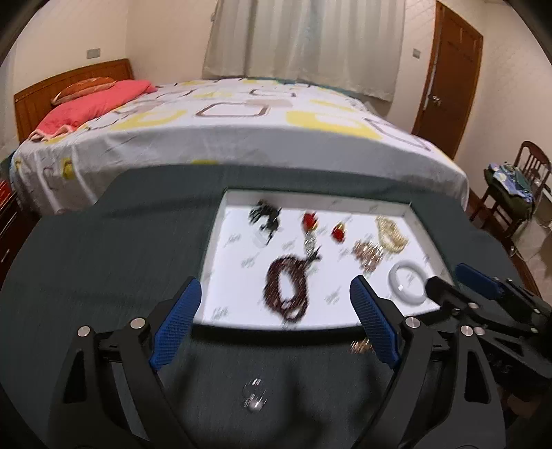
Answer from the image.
Where along the depth axis is the spot at [282, 236], counting from the camera (cm)? Round it. Roughly 29 cm.
Estimate how far from the lens the spot at [304, 385] is. Measure in cm. Round it. About 15 cm from the camera.
How much distance separates the camera from the spot at [166, 175] (cm)? Round it. Maybe 41 cm.
Kindly provide the distance between the spot at [282, 236] and the spot at [202, 111]. Measure in cm. Round it. Somewhere around 53 cm.
The spot at [361, 337] is how far from the camera (cm)? Round it. Somewhere near 19 cm.
Is the spot at [179, 122] farther from the camera than the spot at [202, 111], or is it the other way around? That would be the spot at [202, 111].
From the camera, how far is the spot at [216, 47] (cm)? Round it. It's roughly 124 cm from the lens.
